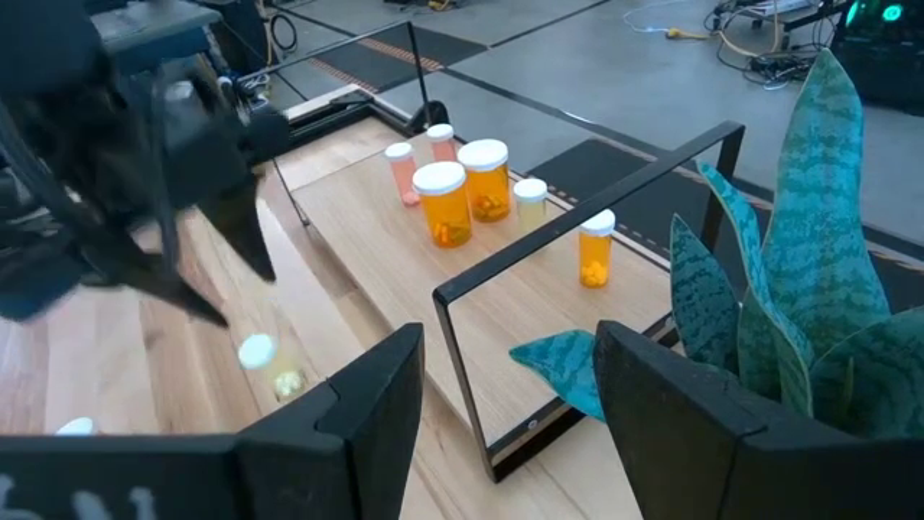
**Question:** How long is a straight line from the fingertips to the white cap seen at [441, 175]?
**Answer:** Around 30.2 centimeters, I'd say.

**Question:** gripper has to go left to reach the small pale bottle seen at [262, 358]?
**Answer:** Yes

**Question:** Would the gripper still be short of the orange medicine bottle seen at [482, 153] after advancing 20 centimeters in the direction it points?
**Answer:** Yes

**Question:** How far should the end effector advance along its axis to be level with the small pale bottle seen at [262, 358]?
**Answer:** Estimated 20.5 centimeters.

